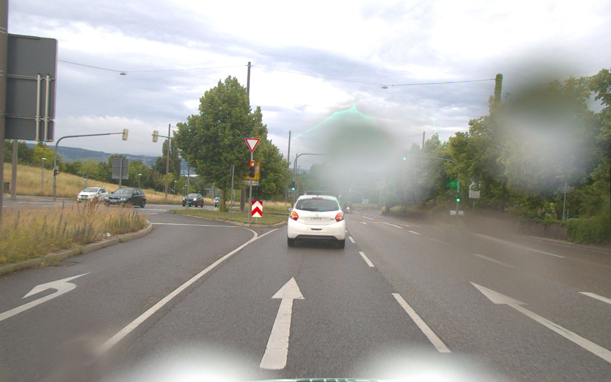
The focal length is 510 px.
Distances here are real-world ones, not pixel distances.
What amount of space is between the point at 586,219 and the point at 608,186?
6.33 ft

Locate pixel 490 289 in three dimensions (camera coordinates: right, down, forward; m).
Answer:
(3.01, 1.62, 8.58)

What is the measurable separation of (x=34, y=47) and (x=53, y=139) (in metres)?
2.01

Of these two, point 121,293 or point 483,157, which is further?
point 483,157

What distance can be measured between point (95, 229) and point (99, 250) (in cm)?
65

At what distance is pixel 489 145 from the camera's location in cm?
3778

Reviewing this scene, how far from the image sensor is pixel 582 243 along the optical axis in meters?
22.3

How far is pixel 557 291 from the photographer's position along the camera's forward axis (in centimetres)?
879

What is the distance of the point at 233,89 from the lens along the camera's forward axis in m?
37.9

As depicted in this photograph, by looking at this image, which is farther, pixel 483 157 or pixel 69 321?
pixel 483 157

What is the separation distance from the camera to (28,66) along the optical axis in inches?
472

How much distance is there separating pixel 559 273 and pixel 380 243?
270 inches

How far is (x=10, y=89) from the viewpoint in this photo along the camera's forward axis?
11924mm

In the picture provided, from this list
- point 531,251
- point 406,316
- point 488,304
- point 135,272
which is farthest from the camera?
point 531,251

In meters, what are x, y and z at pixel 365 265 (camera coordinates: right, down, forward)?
(1.21, 1.62, 11.27)

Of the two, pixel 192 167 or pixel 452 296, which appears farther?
pixel 192 167

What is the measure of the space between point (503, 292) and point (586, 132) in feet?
46.2

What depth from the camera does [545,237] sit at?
26032mm

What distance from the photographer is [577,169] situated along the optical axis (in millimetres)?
26868

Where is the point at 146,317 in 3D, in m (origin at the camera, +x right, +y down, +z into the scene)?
(-1.97, 1.48, 6.18)

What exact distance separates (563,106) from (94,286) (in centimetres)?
2767

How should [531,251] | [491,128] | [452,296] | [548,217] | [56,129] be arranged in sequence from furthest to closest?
1. [491,128]
2. [548,217]
3. [531,251]
4. [56,129]
5. [452,296]

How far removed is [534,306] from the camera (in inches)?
287
